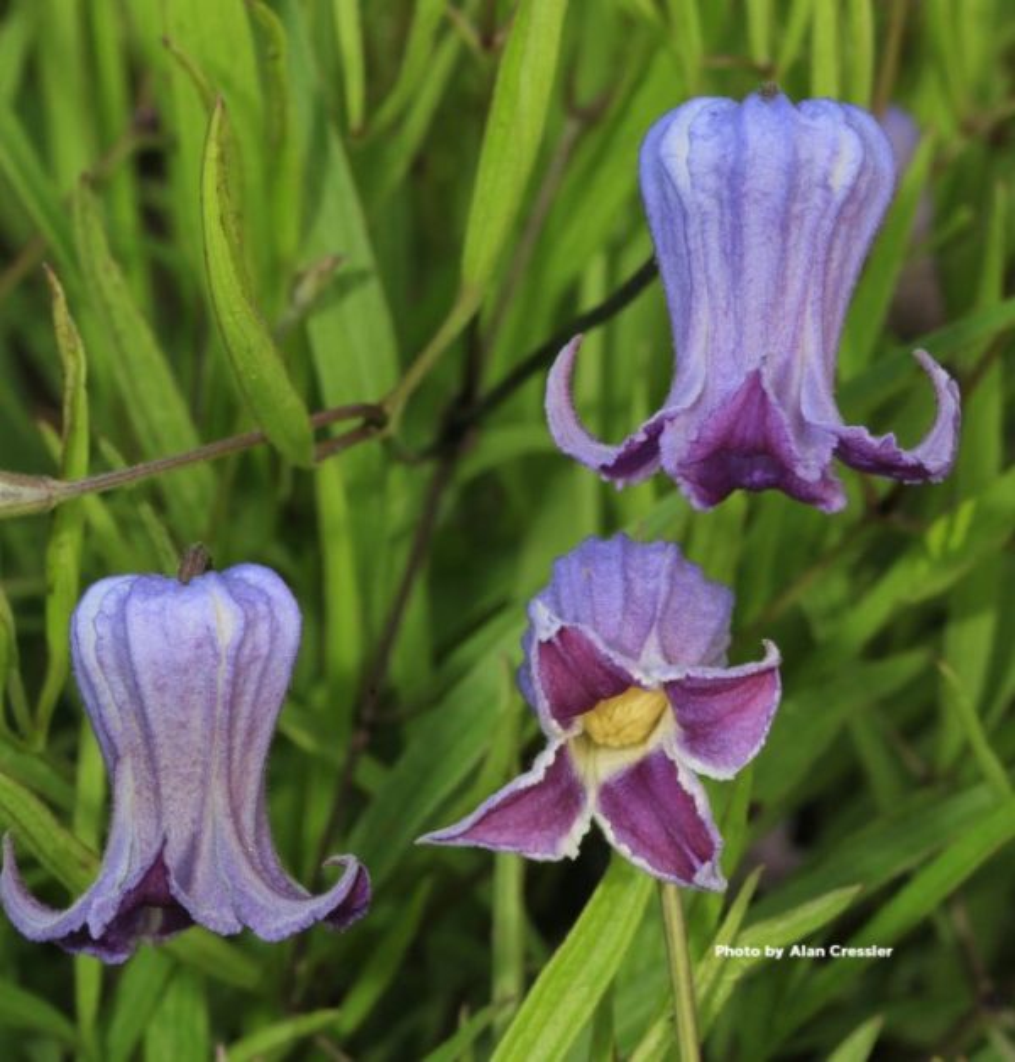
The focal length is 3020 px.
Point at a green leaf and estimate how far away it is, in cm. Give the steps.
Location: (242, 310)
Edges: (215, 107), (293, 462)
Apparent span = √((293 - 215)² + (462 - 107)²) = 363 px
Real span ≈ 2.8 cm
Distance = focal length · real span / apparent span = 3020 · 2.8 / 363 = 23.3 cm
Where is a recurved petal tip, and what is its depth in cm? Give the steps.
Location: (528, 814)
Edges: (420, 843), (584, 790)
Apparent span = √((584 - 420)² + (843 - 790)²) = 172 px
Real span ≈ 1.3 cm
Distance = focal length · real span / apparent span = 3020 · 1.3 / 172 = 22.8 cm
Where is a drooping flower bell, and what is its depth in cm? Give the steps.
Location: (760, 305)
Edges: (746, 487), (773, 92)
Apparent span = √((773 - 746)² + (487 - 92)²) = 396 px
Real span ≈ 3.0 cm
Distance = focal length · real span / apparent span = 3020 · 3.0 / 396 = 22.9 cm
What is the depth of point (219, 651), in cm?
22.3
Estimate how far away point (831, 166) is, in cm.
22.6
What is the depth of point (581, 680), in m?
0.227
